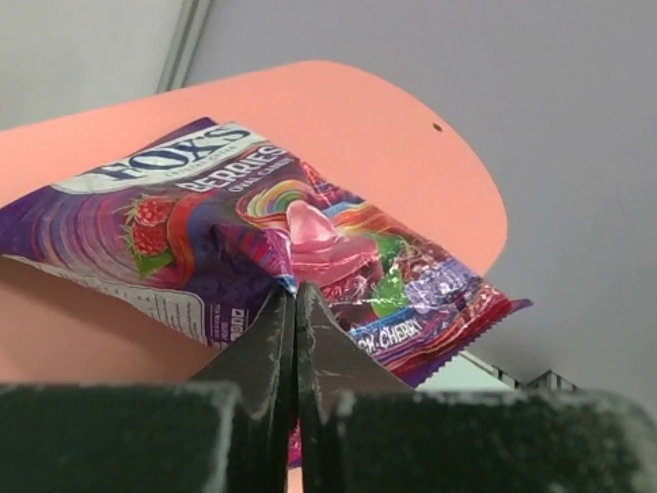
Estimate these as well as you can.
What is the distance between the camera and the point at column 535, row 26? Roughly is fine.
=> The point at column 535, row 26 lies at roughly 59 centimeters from the camera.
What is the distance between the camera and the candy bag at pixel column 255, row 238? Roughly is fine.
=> The candy bag at pixel column 255, row 238 lies at roughly 14 centimeters from the camera.
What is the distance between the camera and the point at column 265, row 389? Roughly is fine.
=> The point at column 265, row 389 lies at roughly 8 centimeters from the camera.
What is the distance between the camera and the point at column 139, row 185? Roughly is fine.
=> The point at column 139, row 185 lies at roughly 18 centimeters from the camera.
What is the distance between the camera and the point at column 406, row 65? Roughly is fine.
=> The point at column 406, row 65 lies at roughly 66 centimeters from the camera.
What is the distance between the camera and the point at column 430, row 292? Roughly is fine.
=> The point at column 430, row 292 lies at roughly 19 centimeters from the camera.
